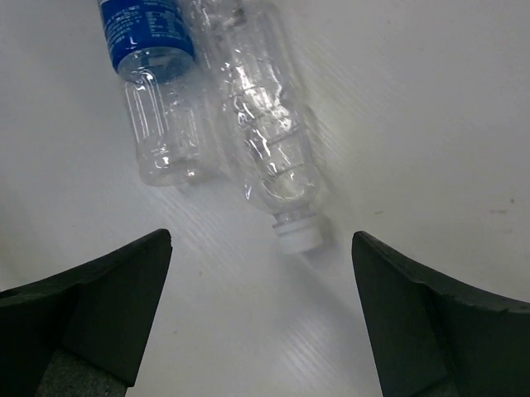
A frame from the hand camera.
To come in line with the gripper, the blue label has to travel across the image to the right.
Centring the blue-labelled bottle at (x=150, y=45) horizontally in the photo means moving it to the right.
